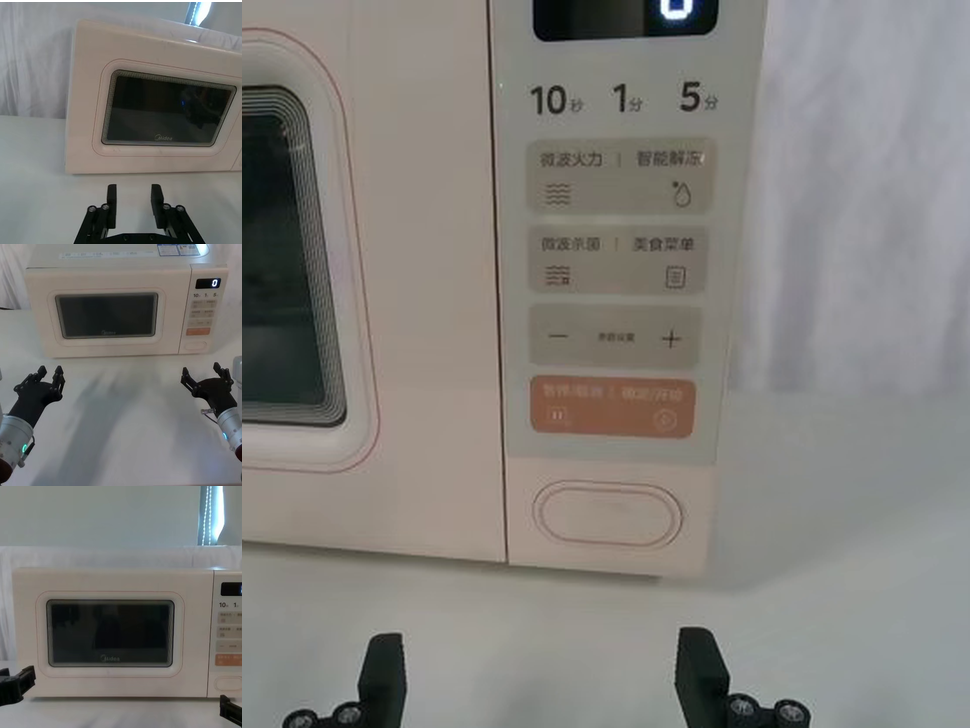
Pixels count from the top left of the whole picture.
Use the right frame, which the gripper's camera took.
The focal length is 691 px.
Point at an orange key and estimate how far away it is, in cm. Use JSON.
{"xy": [611, 407], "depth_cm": 24.9}
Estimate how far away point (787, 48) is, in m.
0.464
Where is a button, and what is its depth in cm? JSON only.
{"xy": [608, 517], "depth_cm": 26.9}
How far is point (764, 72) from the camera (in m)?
0.472
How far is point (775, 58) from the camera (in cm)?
46.8
